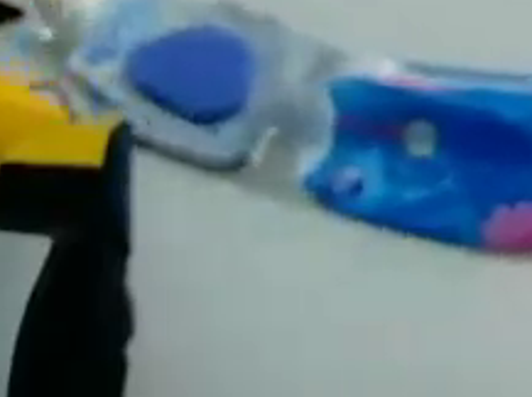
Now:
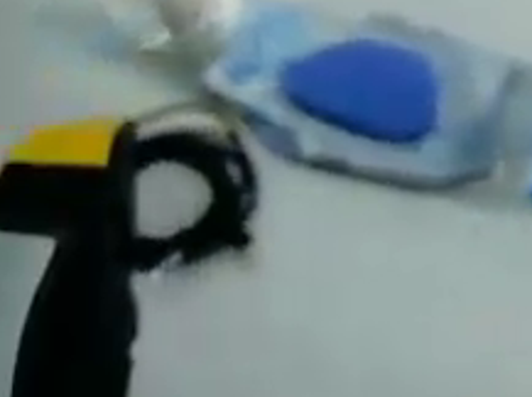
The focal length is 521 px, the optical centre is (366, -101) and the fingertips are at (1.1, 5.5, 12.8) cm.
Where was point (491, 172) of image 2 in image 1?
[251, 156]
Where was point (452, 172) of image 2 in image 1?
[234, 155]
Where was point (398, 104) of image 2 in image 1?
[217, 88]
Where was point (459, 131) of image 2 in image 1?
[260, 116]
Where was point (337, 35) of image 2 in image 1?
[182, 21]
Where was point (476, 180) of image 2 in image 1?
[246, 163]
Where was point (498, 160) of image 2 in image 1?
[260, 144]
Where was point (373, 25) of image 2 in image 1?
[219, 12]
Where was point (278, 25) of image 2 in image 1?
[135, 14]
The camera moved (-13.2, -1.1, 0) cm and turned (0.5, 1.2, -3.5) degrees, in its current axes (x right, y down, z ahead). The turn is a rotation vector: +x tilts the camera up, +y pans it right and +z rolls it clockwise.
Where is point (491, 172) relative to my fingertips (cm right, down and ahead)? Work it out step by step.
Same point in image 1: (251, 156)
Lens distortion: too large to triangulate
Depth by eye ≈ 24.4 cm
Right of the camera ≈ 6.6 cm
Down from the camera ≈ 14.5 cm
Offset = (right, down, depth) - fingertips = (6.6, 14.5, 24.4) - (1.1, 5.5, 12.8) = (5.5, 9.0, 11.6) cm
Between the fingers? no
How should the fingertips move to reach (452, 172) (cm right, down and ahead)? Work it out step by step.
Same point in image 1: (234, 155)
Lens distortion: too large to triangulate
Depth by eye ≈ 25.1 cm
Right of the camera ≈ 4.6 cm
Down from the camera ≈ 14.8 cm
Offset = (right, down, depth) - fingertips = (4.6, 14.8, 25.1) - (1.1, 5.5, 12.8) = (3.5, 9.3, 12.3) cm
Between the fingers? no
